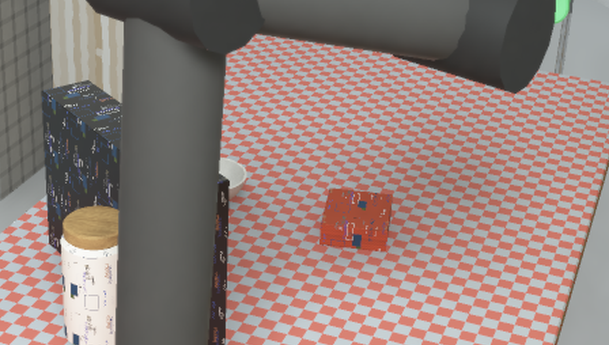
checking depth order, the box seen at (x=356, y=220) or the jar seen at (x=90, y=276) nearer the camera?
Answer:
The jar
distance from camera to point (x=65, y=291)?
Answer:
112.6cm
The jar seen at (x=90, y=276) and point (x=166, y=84): distance?
Answer:
48.7cm
Please report the distance between the lens and point (x=166, y=84).
Answer:
65.4cm
